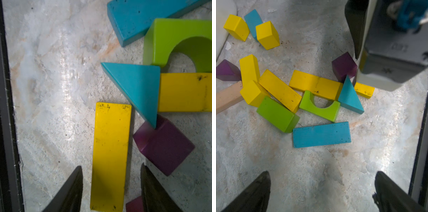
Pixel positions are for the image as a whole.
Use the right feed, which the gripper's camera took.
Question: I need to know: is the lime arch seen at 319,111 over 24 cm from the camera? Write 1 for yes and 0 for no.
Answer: 0

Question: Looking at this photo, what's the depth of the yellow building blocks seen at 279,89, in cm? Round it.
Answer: It's 21 cm away.

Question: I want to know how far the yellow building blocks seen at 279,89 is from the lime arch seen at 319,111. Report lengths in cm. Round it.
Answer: About 8 cm.

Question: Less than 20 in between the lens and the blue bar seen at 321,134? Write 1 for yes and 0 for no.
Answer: 1

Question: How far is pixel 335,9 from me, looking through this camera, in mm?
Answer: Pixel 335,9 sits about 236 mm away.

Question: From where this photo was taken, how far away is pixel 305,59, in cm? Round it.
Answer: The camera is 23 cm from pixel 305,59.

